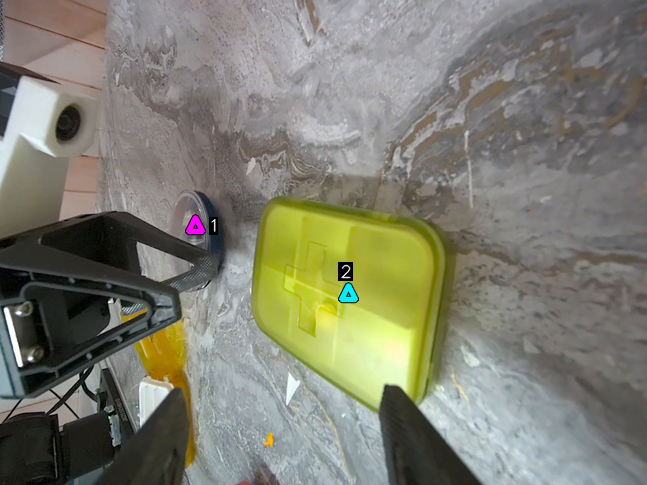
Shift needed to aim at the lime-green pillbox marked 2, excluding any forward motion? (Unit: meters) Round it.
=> Right: 0.02 m, then up: 0.01 m.
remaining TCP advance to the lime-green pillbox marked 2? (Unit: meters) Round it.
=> Around 0.04 m.
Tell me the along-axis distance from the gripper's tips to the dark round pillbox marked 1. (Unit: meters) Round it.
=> Around 0.16 m.
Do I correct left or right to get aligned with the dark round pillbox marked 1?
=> Left.
